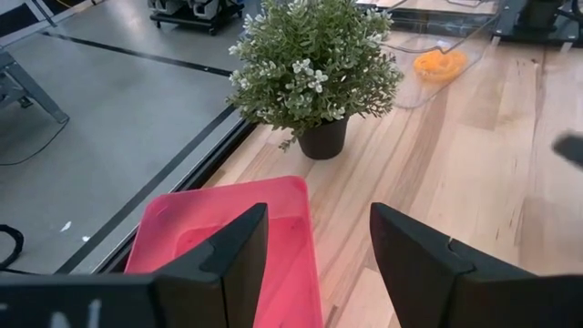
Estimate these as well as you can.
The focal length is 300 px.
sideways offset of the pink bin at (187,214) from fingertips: Left 14.7 cm
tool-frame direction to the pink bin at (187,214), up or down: Down
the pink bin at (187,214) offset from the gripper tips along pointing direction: 23.4 cm
